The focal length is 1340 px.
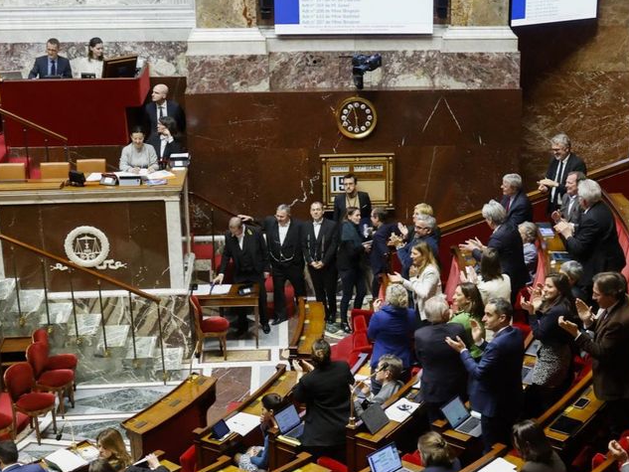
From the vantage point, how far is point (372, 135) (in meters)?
15.4

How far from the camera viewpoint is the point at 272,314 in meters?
13.8

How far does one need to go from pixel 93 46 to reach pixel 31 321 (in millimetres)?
3494

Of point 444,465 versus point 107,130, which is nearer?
point 444,465

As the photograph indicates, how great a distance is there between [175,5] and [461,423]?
8.79m

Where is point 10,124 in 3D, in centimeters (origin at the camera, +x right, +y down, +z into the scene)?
(-320, -118, 1492)

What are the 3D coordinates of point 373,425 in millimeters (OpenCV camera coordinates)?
(398, 1283, 9028)

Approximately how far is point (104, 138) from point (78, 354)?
2.82m

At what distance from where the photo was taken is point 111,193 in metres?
13.4

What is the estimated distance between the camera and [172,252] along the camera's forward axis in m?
13.6

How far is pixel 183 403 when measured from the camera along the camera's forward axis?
34.6ft

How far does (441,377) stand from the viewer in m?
8.77

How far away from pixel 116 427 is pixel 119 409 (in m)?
2.24

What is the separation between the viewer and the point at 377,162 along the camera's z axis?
15.5 meters

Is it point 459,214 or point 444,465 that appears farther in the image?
point 459,214

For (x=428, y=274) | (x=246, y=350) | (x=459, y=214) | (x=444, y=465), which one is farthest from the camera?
(x=459, y=214)

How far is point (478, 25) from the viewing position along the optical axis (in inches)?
602

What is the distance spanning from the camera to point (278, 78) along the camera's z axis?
15.2 meters

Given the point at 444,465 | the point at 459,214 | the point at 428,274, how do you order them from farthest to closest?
the point at 459,214
the point at 428,274
the point at 444,465

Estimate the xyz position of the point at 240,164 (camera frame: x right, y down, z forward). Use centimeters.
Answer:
(-81, -80, 1544)

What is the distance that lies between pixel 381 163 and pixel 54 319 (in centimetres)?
422

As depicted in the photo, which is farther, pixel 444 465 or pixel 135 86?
pixel 135 86

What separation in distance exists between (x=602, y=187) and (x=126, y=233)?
4.74 meters
